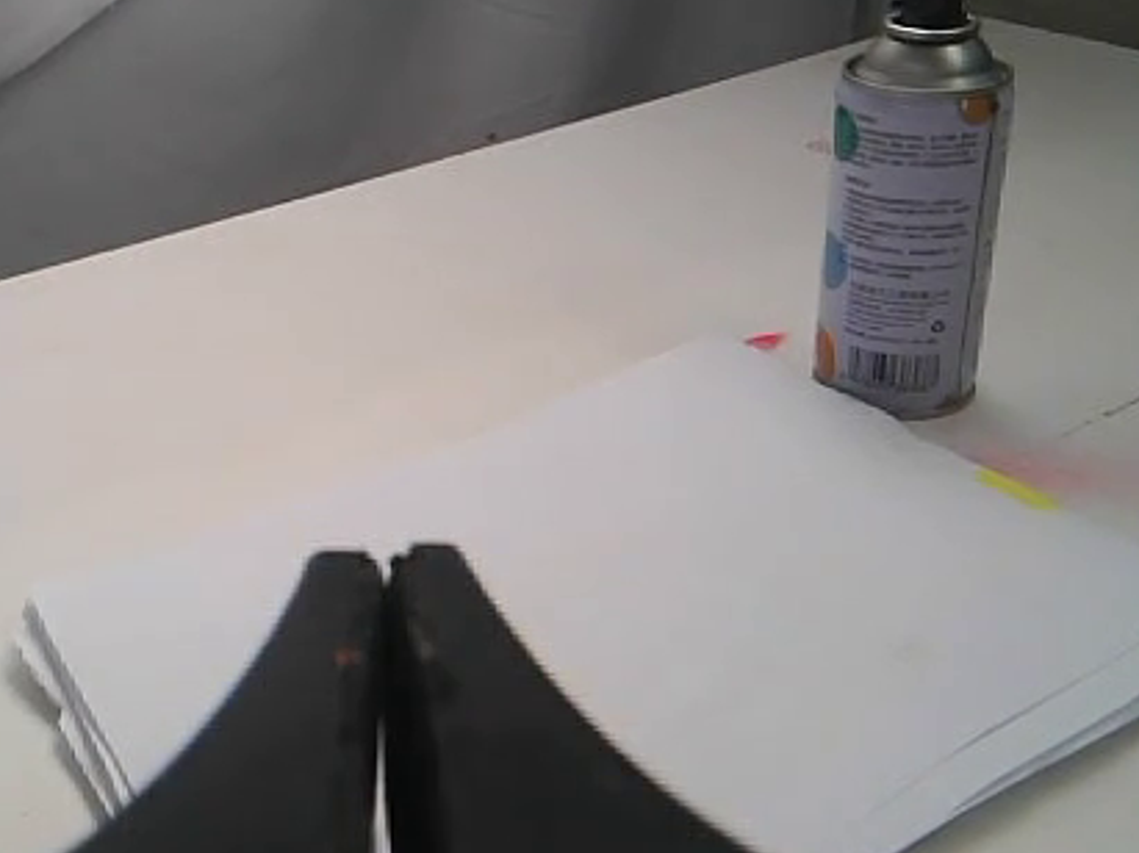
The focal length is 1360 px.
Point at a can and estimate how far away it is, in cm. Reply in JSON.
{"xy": [921, 109], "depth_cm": 48.0}
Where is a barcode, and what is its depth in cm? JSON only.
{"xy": [904, 372], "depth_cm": 52.3}
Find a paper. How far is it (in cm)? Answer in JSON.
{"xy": [830, 632], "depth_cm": 41.3}
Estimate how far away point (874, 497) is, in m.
0.473
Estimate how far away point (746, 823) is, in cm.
35.1
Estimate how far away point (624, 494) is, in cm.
48.7
